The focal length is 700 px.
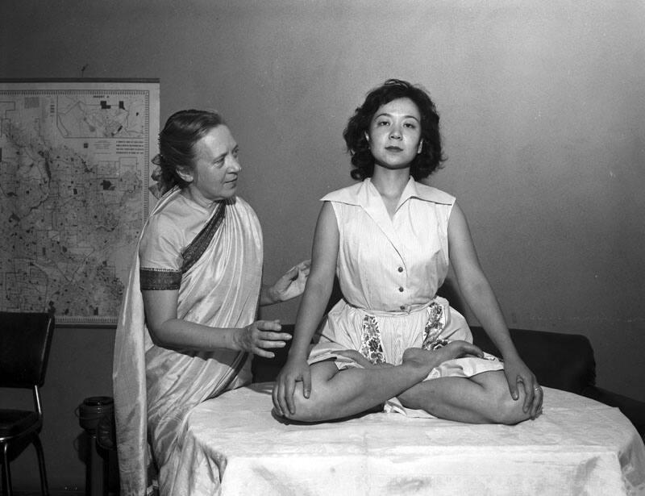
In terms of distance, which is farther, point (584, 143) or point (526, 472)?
point (584, 143)

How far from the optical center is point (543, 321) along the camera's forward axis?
3.50m

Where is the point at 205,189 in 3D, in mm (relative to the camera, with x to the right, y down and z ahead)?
(-423, -212, 2514)

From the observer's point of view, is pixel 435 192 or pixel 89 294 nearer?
pixel 435 192

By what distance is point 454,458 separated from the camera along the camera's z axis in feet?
5.58

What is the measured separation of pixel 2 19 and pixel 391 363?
106 inches

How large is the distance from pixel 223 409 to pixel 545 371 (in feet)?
5.63

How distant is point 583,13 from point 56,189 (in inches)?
109

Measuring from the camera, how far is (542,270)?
349 cm

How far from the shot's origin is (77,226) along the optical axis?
3.56 meters

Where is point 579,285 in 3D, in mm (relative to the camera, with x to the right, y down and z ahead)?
(1283, 189, 3486)

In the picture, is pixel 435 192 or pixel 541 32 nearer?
pixel 435 192

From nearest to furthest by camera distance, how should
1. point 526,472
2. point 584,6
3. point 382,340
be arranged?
point 526,472
point 382,340
point 584,6

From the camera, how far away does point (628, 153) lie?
11.3ft

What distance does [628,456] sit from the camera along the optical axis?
1787mm

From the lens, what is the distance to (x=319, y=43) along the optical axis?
344 cm

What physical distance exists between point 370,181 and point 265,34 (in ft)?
4.29

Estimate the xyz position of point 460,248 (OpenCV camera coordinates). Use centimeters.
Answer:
(47, 0, 238)

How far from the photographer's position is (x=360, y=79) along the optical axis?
3.44m

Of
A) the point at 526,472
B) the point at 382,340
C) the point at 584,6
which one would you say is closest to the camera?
the point at 526,472

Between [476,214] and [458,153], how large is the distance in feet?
1.04

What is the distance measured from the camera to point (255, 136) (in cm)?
347

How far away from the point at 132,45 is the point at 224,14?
1.59 feet
